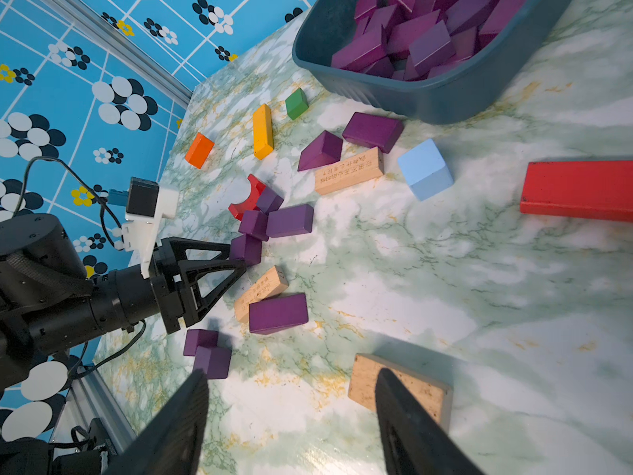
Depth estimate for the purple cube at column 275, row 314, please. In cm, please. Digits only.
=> 27.3
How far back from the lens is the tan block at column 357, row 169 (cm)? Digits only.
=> 26.7
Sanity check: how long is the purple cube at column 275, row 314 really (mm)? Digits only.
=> 62
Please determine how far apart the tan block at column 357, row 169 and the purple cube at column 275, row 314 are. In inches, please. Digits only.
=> 6.3
